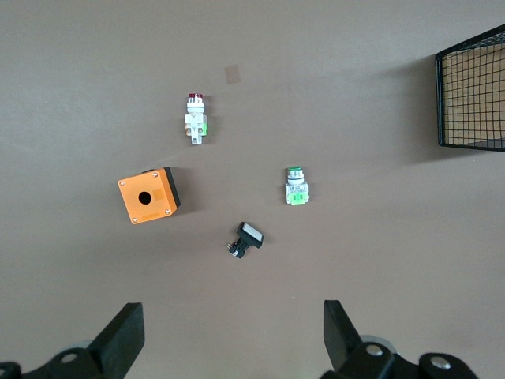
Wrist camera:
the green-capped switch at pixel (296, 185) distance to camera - 53 cm.
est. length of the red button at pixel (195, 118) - 8 cm.
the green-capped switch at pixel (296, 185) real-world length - 6 cm.
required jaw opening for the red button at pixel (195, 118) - 4 cm.
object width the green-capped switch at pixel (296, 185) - 4 cm.
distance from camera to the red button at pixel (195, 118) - 50 cm.
